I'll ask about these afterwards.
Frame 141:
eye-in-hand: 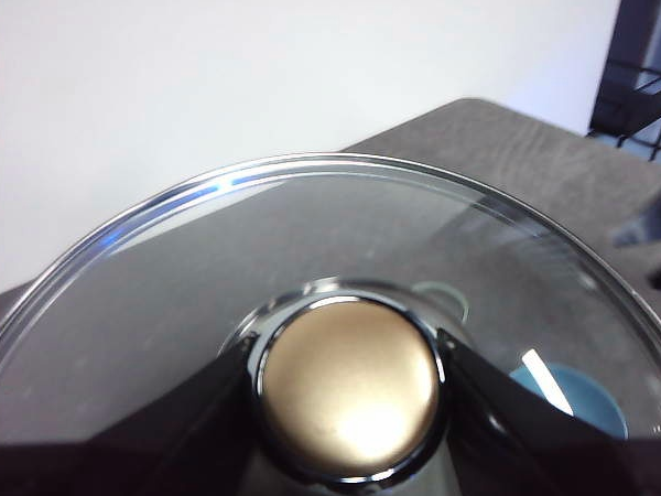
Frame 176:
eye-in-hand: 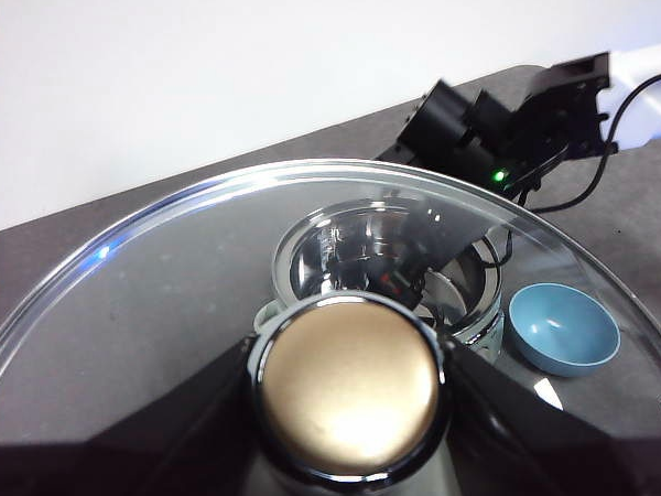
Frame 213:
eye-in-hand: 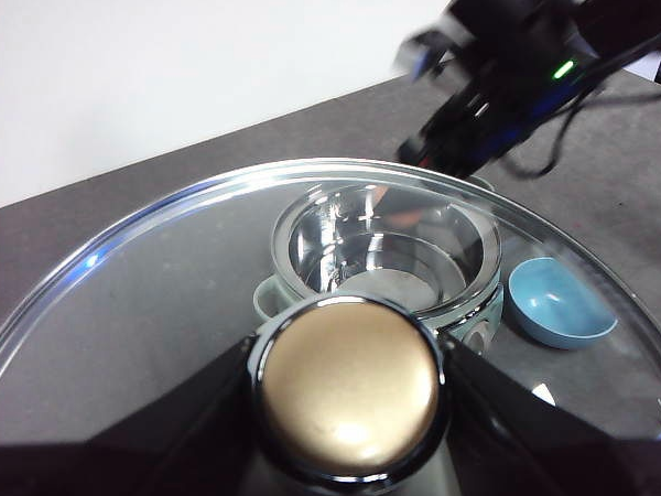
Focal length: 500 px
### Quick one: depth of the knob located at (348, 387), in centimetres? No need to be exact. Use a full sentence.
The depth of the knob located at (348, 387) is 10 cm.

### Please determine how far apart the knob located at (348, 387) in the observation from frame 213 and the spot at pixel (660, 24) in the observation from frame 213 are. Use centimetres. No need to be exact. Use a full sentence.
The distance separating the knob located at (348, 387) in the observation from frame 213 and the spot at pixel (660, 24) in the observation from frame 213 is roughly 33 cm.

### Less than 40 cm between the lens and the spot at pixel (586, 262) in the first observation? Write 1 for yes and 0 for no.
1

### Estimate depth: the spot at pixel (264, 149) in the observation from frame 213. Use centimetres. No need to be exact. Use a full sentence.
The distance between the lens and the spot at pixel (264, 149) in the observation from frame 213 is 89 cm.

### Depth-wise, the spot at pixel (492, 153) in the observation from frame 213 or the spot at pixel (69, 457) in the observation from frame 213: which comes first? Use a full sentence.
Looking at the spot at pixel (492, 153) in the observation from frame 213 and the spot at pixel (69, 457) in the observation from frame 213, what sits nearer the lens is the spot at pixel (69, 457) in the observation from frame 213.

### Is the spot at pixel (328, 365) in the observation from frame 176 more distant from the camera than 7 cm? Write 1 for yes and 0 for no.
1

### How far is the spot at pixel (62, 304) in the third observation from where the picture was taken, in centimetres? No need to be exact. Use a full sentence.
Seen from the camera, the spot at pixel (62, 304) in the third observation lies at a depth of 17 cm.

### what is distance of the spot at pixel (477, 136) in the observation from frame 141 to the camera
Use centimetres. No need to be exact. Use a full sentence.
Measured from the camera, the spot at pixel (477, 136) in the observation from frame 141 is 101 cm away.

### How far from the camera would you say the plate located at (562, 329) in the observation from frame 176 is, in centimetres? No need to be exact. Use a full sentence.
Looking through the camera, the plate located at (562, 329) in the observation from frame 176 is about 58 cm away.

